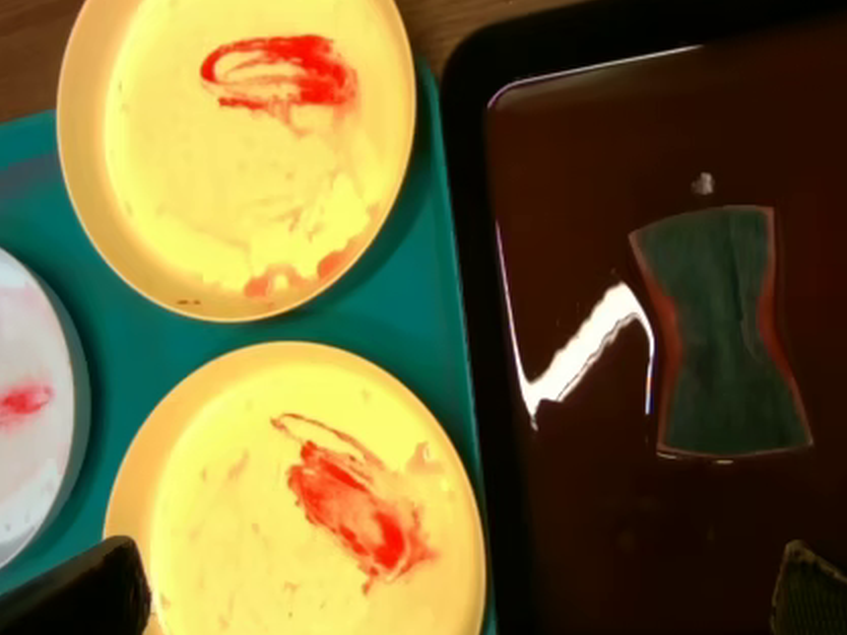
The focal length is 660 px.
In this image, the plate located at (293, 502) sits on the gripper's left.
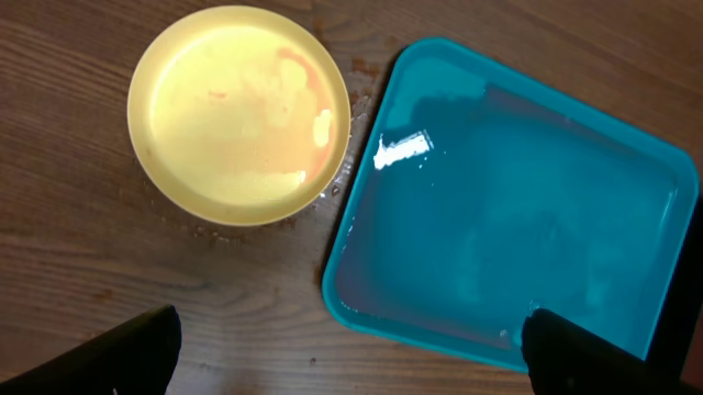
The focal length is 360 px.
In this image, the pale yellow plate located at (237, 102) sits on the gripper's left.
